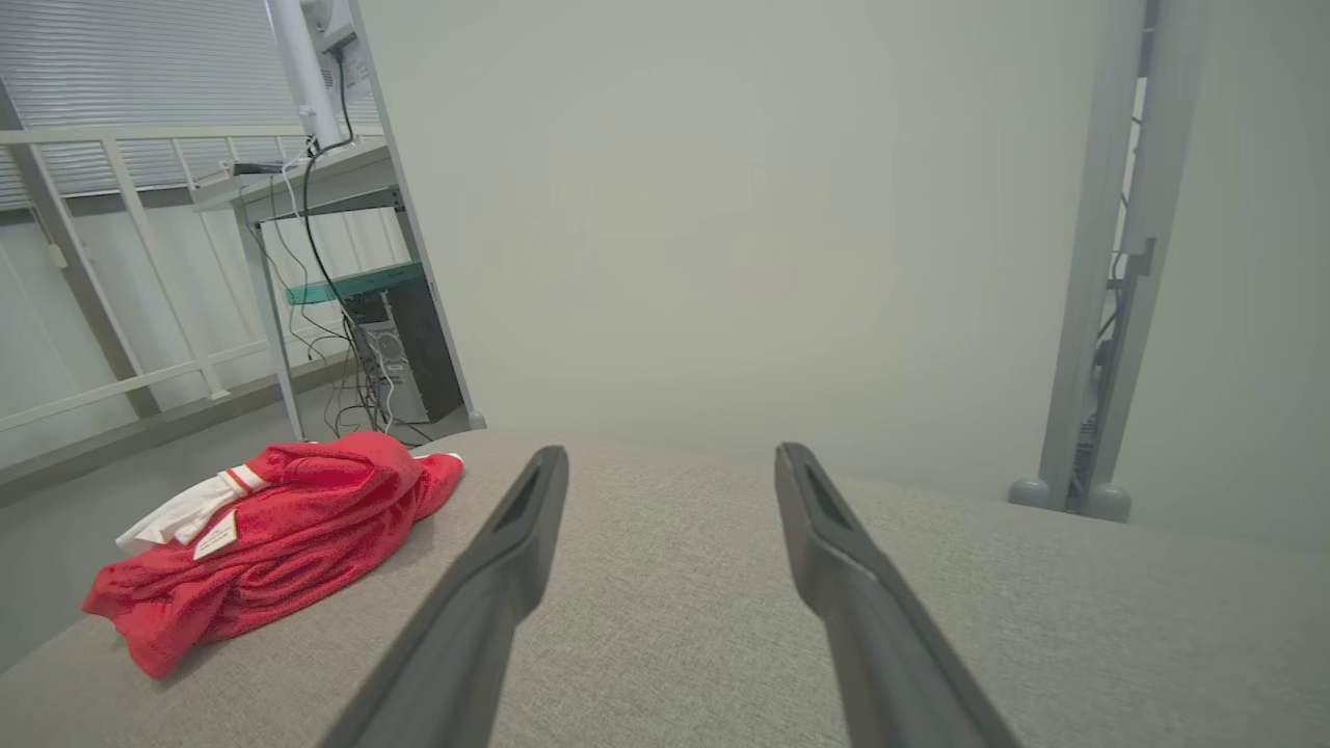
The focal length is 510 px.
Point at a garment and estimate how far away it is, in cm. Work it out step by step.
Location: (282, 529)
Opposite edges: (236, 466), (310, 605)
Apparent size = √((310 - 236)² + (605 - 466)²) = 157 px
Physical size ≈ 10.2 cm
Distance = focal length · physical size / apparent size = 510 · 10.2 / 157 = 33.1 cm
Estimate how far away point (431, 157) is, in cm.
82.8
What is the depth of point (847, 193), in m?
0.560
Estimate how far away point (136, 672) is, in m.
0.284
